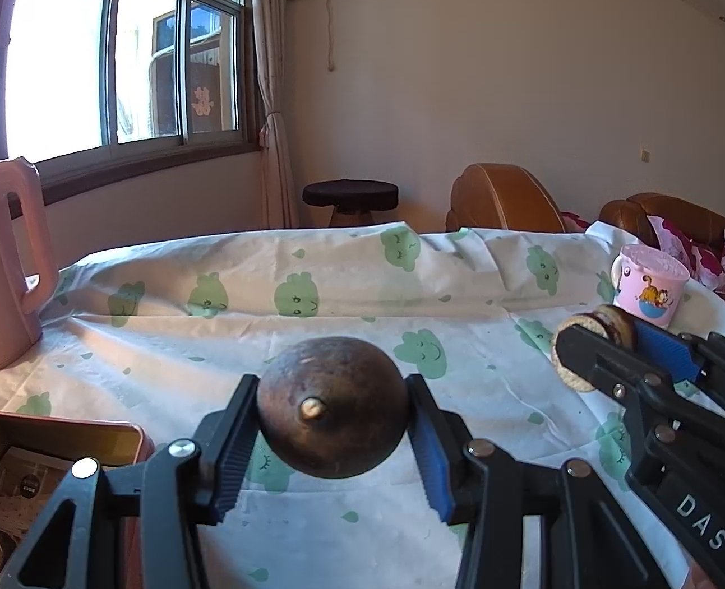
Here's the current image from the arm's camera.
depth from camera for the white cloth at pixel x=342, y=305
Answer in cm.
About 33.6cm
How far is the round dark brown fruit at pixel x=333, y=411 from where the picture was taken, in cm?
About 8.7cm
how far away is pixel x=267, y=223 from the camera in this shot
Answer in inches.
About 90.2in
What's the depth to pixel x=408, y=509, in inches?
About 6.1in
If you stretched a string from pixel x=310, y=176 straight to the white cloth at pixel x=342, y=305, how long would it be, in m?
About 2.319m
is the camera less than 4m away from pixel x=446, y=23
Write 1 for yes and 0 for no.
1
